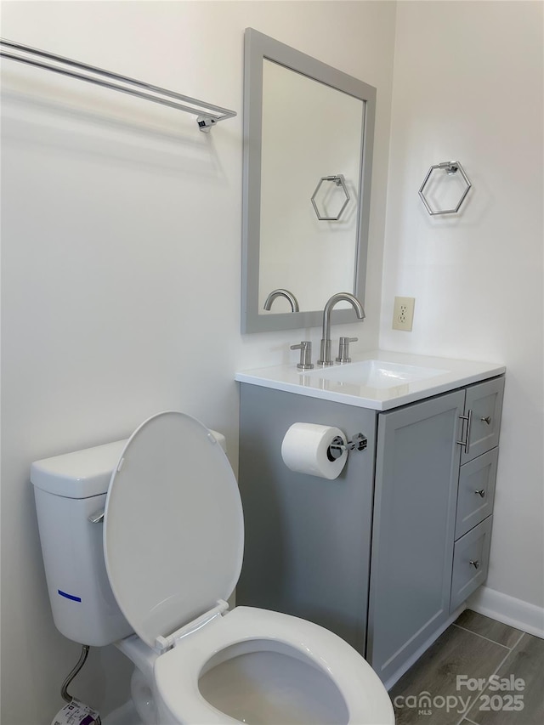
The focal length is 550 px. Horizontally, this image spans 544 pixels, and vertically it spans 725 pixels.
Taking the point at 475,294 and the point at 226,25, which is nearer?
the point at 226,25

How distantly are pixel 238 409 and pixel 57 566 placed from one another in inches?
26.2

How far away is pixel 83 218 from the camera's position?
1190mm

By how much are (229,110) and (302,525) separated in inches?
42.8

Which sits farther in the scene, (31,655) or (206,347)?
(206,347)

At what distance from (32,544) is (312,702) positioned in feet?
2.23

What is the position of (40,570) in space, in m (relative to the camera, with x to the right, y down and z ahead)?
(-0.51, 0.46, 1.21)

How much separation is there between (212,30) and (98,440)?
1.07 metres

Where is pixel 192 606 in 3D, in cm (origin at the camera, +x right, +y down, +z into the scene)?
(-17, 53, 119)

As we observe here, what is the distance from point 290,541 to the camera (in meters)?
1.52

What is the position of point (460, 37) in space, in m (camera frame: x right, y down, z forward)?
(0.63, -1.08, 1.82)

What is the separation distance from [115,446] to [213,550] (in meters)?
0.33

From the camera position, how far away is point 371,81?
1914 mm

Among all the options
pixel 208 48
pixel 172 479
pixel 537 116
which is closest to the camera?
pixel 172 479

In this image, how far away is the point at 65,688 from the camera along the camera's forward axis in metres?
1.20

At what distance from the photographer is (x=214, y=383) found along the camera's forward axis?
5.05 ft

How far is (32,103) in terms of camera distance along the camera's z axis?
1.08m

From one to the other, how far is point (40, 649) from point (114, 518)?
44 centimetres

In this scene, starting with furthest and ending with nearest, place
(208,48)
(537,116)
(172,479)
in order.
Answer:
(537,116)
(208,48)
(172,479)

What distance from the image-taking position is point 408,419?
1.38 metres

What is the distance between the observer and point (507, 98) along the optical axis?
174 centimetres

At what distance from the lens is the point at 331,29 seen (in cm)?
171

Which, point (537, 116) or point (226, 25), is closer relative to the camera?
point (226, 25)
